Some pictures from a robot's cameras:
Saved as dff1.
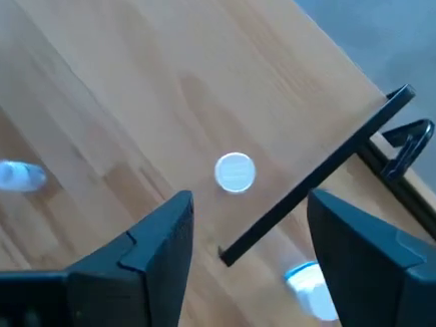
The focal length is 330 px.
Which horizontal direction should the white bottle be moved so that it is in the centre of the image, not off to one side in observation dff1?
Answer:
right
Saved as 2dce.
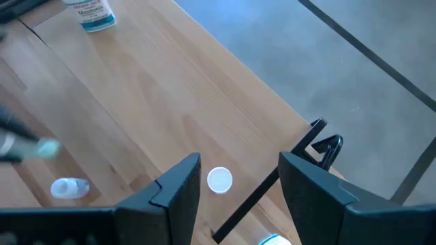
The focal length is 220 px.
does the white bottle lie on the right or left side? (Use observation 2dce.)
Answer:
left
